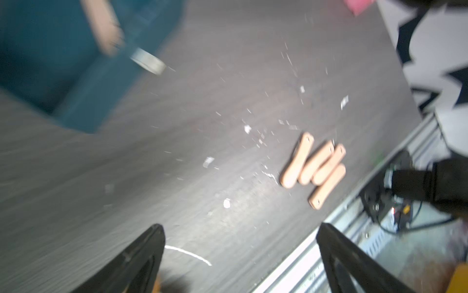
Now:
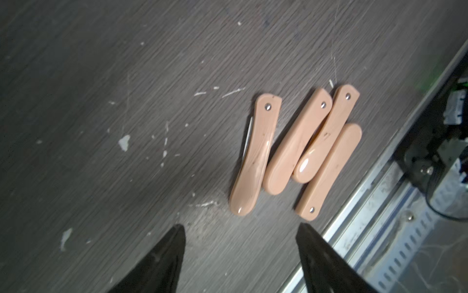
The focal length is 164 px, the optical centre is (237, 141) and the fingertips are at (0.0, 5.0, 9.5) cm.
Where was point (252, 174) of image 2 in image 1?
[296, 167]
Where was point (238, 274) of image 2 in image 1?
[273, 226]
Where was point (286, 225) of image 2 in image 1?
[303, 208]
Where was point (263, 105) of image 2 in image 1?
[306, 137]
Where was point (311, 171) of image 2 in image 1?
[320, 180]
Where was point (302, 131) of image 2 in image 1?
[320, 157]
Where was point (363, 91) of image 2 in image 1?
[347, 152]
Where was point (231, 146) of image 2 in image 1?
[287, 151]
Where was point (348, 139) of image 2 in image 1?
[339, 171]
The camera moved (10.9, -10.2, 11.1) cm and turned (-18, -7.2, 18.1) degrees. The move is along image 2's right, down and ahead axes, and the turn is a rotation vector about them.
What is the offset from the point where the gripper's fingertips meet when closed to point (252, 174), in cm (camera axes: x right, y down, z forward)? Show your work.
In image 1: (296, 167)
Lens distortion: small
With the camera's turn undone = (296, 167) rotated by (18, 7.2, -18.1) degrees = (319, 91)
Disparity in y = 91 − 174 = -83 px
Pixels from centre = 91 − 141 = -50 px
Depth = (focal length × move down − pixels from centre × move ahead) / disparity = (164 × (-10.2) − (-50) × 11.1) / (-83) = (-1672.8 − (-555)) / (-83) = -1117.8 / (-83) = 13.5 cm
Right of the camera = (x − centre x) × depth / focal length = (252 − 237) × 13.5 / 164 = 1.2 cm
Down from the camera = (y − centre y) × depth / focal length = (174 − 141) × 13.5 / 164 = 2.7 cm
From the fingertips = (right, down, depth) − fingertips = (1.2, 2.7, 13.5) − (0.0, 5.0, 9.5) = (1.2, -2.3, 4.0) cm
Between the fingers? no
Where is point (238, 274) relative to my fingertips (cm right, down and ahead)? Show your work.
In image 1: (273, 226)
Lens distortion: small
With the camera's turn undone = (273, 226) rotated by (18, 7.2, -18.1) degrees = (307, 154)
Disparity in y = 154 − 274 = -120 px
Pixels from centre = 154 − 141 = 13 px
Depth = (focal length × move down − pixels from centre × move ahead) / disparity = (164 × (-10.2) − 13 × 11.1) / (-120) = (-1672.8 − 144.3) / (-120) = -1817.1 / (-120) = 15.1 cm
Right of the camera ≈ 0.1 cm
Down from the camera ≈ 11.5 cm
From the fingertips = (right, down, depth) − fingertips = (0.1, 11.5, 15.1) − (0.0, 5.0, 9.5) = (0.1, 6.5, 5.6) cm
Between the fingers? no
